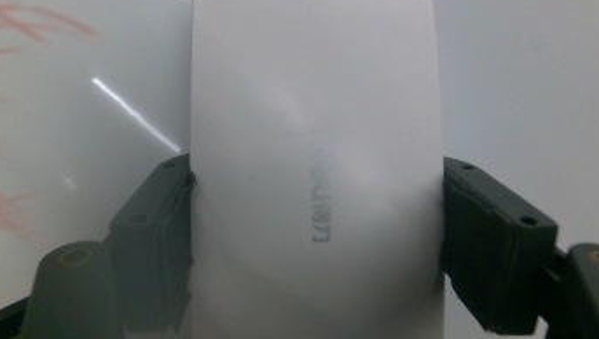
- Distance to the point at column 74, row 16 exceeds distance to the eraser at column 315, row 165 by how much? (Unit: centimetres)
= 3.1
- Distance to the point at column 11, row 30 exceeds distance to the point at column 362, row 126 by how much? (Unit: centimetres)
= 2.8
- Distance to the point at column 521, row 135 exceeds distance to the point at column 208, row 208 by how much? (Unit: centimetres)
= 4.4
- does the point at column 210, row 95 sit further than 20 centimeters away from the lens
= No.
- What depth does the camera see the point at column 81, row 200 at? (Unit: centimetres)
= 11.5
- How far do you reckon the point at column 362, row 126 is from the eraser at column 315, row 165? (Unit: centimetres)
= 1.4
- what is distance between the point at column 74, row 16 and the point at column 11, row 30
(Unit: centimetres)
= 2.0
